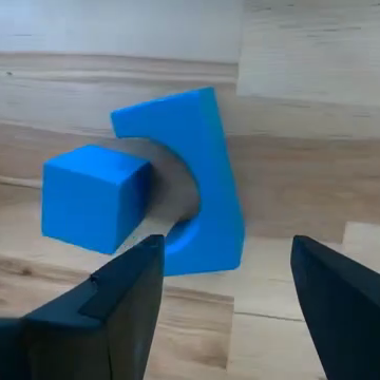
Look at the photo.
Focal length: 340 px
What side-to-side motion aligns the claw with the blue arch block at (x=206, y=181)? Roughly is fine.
Left by 1 centimeter
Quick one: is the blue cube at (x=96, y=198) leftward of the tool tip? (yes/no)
Yes
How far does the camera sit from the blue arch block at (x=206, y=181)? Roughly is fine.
~11 centimeters
